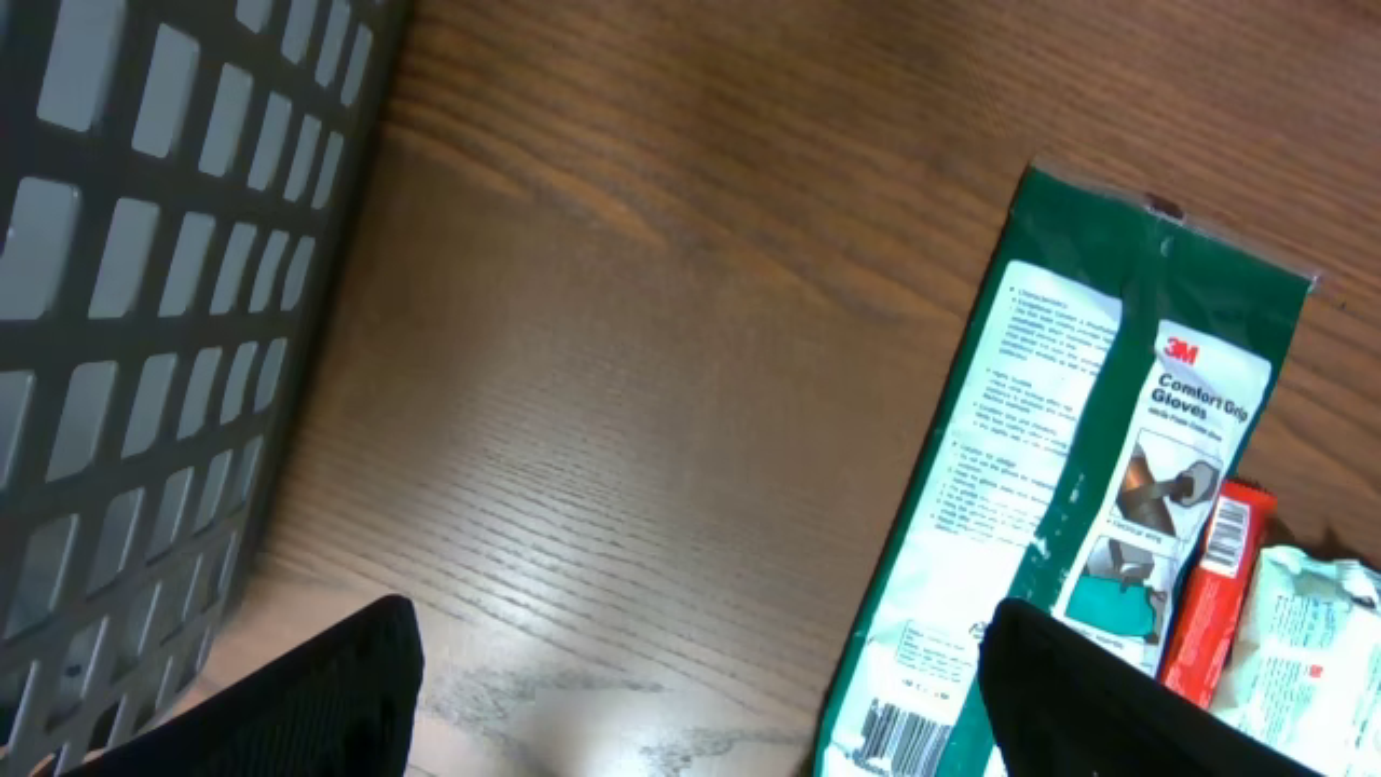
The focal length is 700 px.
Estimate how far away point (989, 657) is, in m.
0.094
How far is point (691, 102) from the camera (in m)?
0.287
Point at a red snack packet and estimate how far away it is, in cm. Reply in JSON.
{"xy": [1220, 579], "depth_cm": 30.2}
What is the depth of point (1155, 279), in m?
0.294
